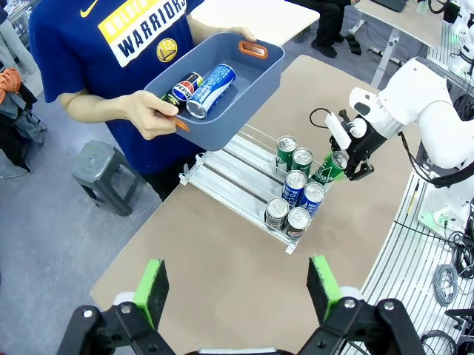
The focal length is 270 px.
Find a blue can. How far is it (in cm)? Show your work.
Position in the image: (315, 192)
Opposite edges: (303, 194), (321, 203)
Apparent size = √((321 − 303)² + (203 − 194)²) = 20 px
Real size ≈ 4.7 cm
Depth = focal length × real size ÷ apparent size = 270 × 4.7 ÷ 20 = 63.5 cm
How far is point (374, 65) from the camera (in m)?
2.32
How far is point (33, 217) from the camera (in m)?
1.66
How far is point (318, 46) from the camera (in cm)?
230.8
